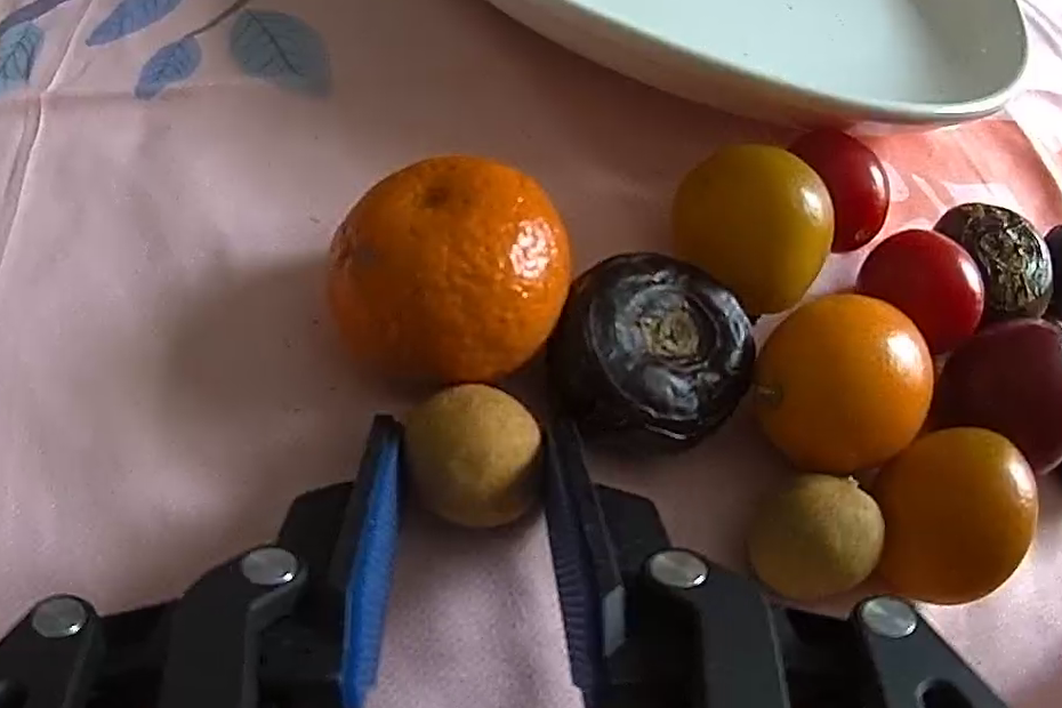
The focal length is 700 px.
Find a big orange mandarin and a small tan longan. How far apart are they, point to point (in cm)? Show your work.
Big orange mandarin: pixel (449, 266), depth ≈ 11.3 cm
Small tan longan: pixel (472, 472), depth ≈ 10.7 cm
Gap across the image ≈ 3.3 cm
Depth gap = 11.3 − 10.7 = 0.6 cm
Total distance = √(gap across the image² + depth gap²) = √(3.3² + 0.6²) = 3.4 cm
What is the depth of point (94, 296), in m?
0.138
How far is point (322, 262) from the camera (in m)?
0.149
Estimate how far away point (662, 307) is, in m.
0.128
